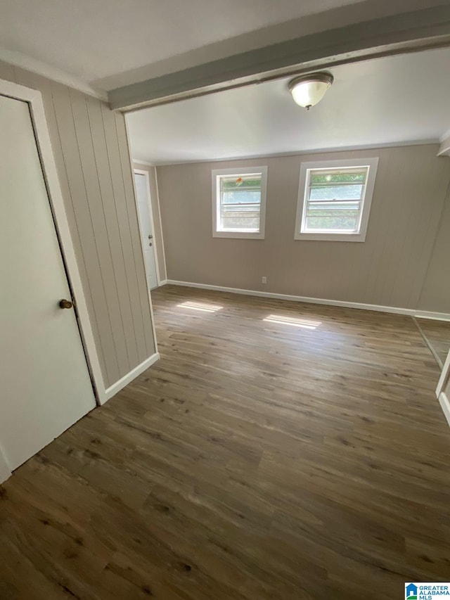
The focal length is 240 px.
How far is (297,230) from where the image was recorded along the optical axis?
3975mm

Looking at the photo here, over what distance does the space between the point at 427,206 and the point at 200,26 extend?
3.54 metres

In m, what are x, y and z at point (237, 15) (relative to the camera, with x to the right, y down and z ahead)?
(0.05, -1.22, 1.03)

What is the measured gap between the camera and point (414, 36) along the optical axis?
1047mm

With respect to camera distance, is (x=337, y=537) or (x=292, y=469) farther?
(x=292, y=469)

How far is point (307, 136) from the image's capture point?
113 inches

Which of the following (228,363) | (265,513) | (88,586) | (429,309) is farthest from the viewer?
(429,309)

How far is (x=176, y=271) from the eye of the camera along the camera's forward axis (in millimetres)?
5293

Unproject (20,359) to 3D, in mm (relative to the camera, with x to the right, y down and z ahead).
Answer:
(-1243, 364, 1464)

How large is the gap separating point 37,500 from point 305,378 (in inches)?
83.6

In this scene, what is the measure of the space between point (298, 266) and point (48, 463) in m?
3.91

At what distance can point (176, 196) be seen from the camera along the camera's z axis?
4.73m

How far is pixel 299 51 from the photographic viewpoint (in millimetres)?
1196

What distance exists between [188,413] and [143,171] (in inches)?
168

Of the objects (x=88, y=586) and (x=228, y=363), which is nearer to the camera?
(x=88, y=586)

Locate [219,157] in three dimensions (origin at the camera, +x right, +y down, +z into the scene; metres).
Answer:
(-0.09, -2.40, 4.06)

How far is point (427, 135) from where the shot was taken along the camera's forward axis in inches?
112

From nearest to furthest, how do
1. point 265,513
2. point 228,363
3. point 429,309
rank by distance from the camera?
point 265,513
point 228,363
point 429,309

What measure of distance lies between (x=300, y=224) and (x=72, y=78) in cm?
328

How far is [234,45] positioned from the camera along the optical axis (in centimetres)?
124

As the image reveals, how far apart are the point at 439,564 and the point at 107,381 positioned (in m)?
2.27

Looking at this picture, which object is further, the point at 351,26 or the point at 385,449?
the point at 385,449

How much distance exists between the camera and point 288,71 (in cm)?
127
